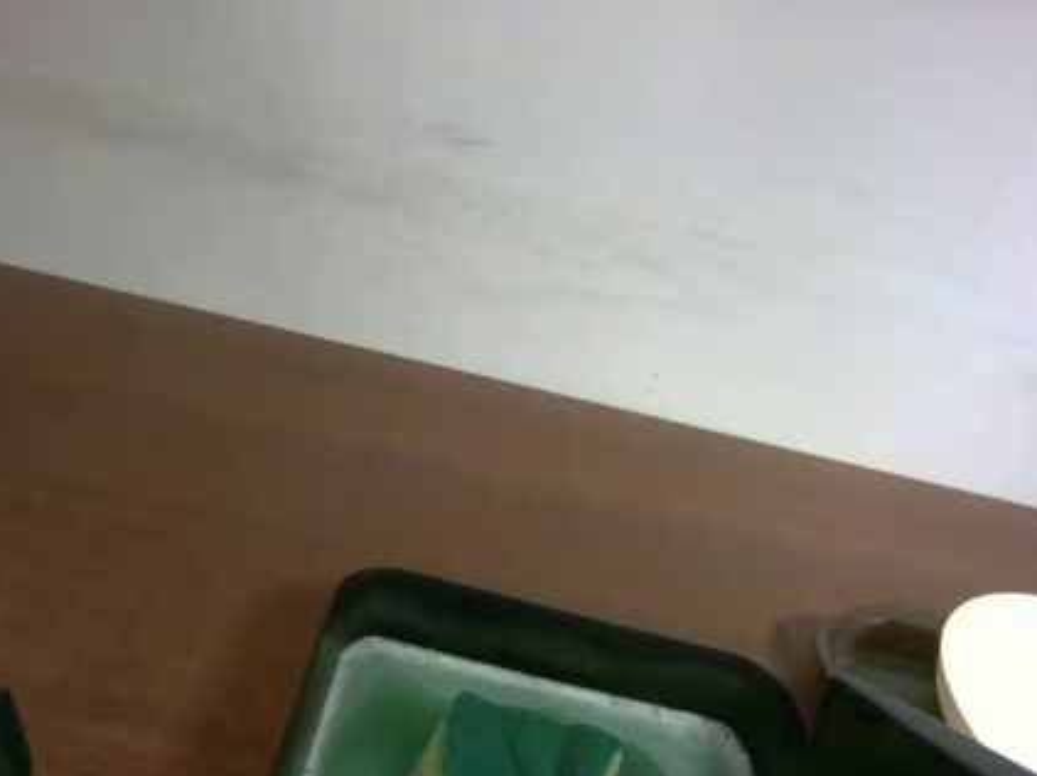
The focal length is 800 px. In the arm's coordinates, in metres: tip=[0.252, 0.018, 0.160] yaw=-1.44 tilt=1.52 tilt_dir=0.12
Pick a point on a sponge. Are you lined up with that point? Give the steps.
Sponge: at (512, 774)
Spot straight below the gripper: below the picture
Gap right in the picture ≈ 0.060 m
Gap up in the picture ≈ 0.113 m
Picture right, in the arm's axes = (cos(yaw), sin(yaw)) = (cos(-1.44), sin(-1.44)) = (0.130, -0.991)
Picture up, in the arm's axes = (-sin(yaw), cos(yaw)) = (0.991, 0.130)
Move = gap right × picture right + gap up × picture up = 0.060 × (0.130, -0.991) + 0.113 × (0.991, 0.130) = (0.120, -0.045) m
New position = tip + move = (0.252, 0.018) + (0.120, -0.045) = (0.372, -0.027) m
Distance to move = √(0.120² + (-0.045)²) = 0.128 m
Lined up (within 0.02 m)? 0.128 ≥ 0.02, so no
